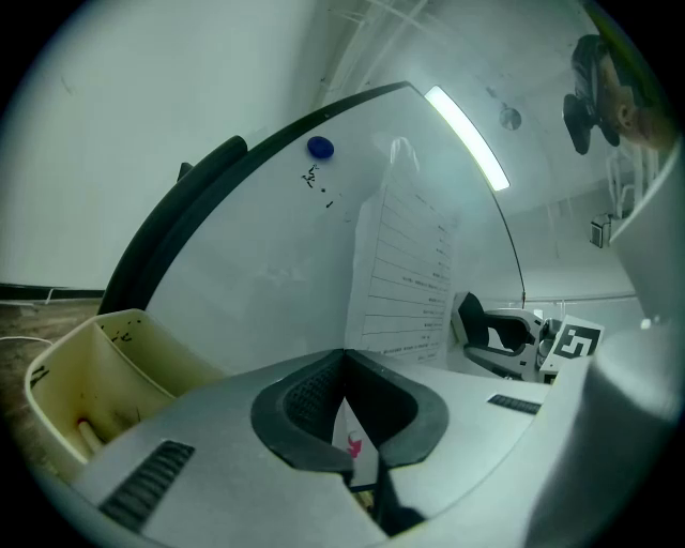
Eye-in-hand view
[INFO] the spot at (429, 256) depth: 17 cm
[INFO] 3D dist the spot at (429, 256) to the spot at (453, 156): 26 cm
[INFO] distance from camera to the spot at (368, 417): 7 cm
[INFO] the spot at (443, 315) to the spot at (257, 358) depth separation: 9 cm
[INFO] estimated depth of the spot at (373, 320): 13 cm
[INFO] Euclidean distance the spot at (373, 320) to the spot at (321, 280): 6 cm
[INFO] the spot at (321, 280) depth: 11 cm
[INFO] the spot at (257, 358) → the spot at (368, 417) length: 8 cm
